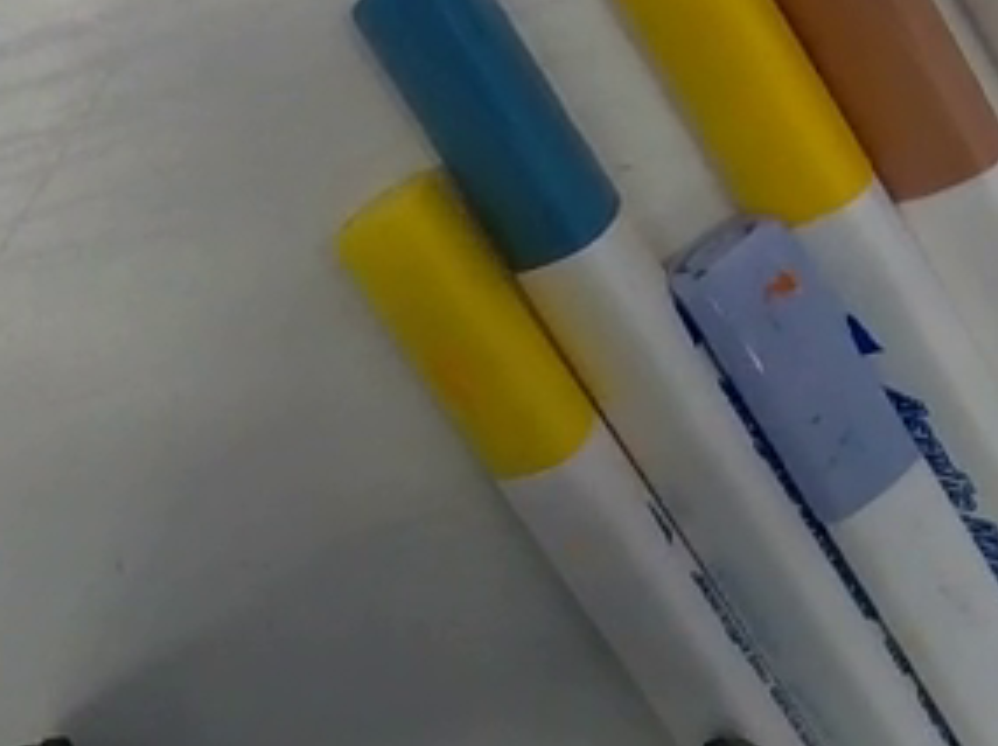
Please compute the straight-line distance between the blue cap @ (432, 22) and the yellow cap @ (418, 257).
21mm
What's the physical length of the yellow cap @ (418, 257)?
32mm
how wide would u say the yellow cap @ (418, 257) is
12mm
